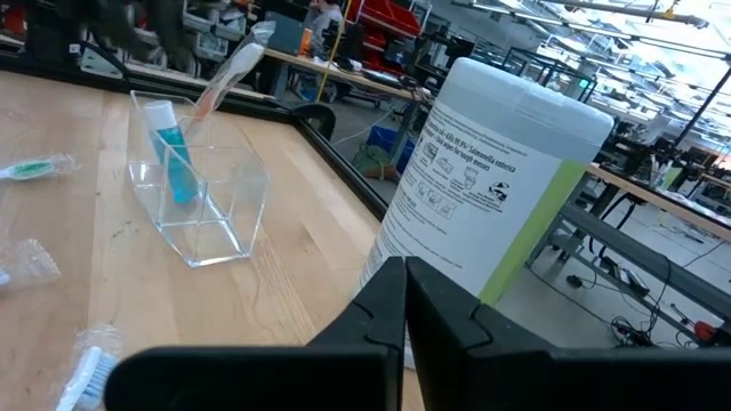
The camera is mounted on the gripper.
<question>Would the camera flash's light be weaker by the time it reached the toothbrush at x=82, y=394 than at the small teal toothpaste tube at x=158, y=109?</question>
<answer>no</answer>
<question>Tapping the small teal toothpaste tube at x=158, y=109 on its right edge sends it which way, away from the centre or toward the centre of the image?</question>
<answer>away from the centre</answer>
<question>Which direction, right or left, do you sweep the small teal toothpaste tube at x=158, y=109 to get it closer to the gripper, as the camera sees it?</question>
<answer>right</answer>
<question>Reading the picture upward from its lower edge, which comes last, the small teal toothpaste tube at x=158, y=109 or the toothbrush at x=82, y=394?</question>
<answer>the small teal toothpaste tube</answer>
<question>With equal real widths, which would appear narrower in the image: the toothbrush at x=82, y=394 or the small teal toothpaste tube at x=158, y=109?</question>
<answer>the small teal toothpaste tube</answer>
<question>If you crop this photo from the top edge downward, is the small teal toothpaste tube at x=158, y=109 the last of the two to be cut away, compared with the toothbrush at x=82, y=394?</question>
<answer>no</answer>
